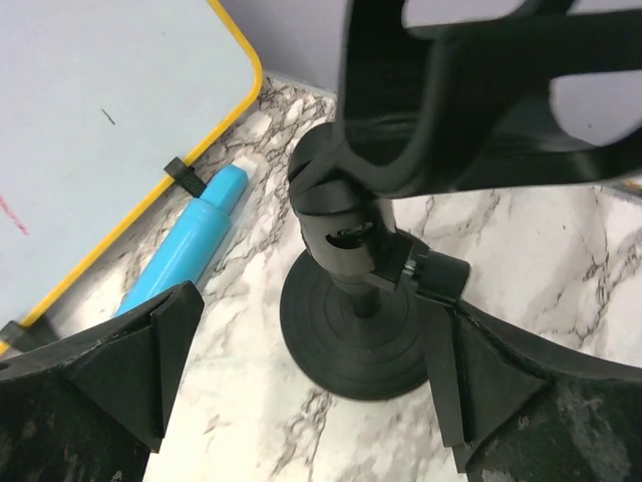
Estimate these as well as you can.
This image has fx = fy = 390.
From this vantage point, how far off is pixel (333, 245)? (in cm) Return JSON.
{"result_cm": 10.1}
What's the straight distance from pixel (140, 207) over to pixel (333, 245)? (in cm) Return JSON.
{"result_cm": 22.0}
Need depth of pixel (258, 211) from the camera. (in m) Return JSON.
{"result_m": 0.291}
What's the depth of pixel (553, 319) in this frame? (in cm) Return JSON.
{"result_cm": 24.1}
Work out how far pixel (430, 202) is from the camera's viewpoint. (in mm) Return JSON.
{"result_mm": 274}
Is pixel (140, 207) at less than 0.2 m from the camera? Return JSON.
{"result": false}
